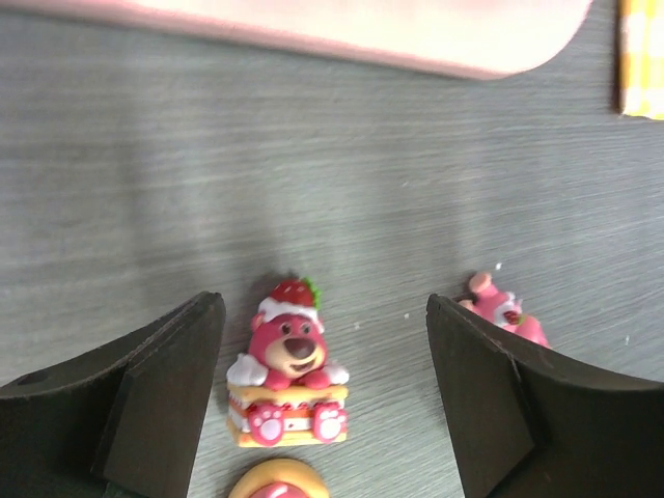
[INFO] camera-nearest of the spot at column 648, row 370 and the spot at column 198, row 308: the spot at column 198, row 308
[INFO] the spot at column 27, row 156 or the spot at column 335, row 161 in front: the spot at column 27, row 156
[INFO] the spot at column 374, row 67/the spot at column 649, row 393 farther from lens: the spot at column 374, row 67
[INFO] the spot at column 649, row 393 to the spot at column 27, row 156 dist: 194 mm
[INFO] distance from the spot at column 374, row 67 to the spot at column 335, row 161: 56 mm
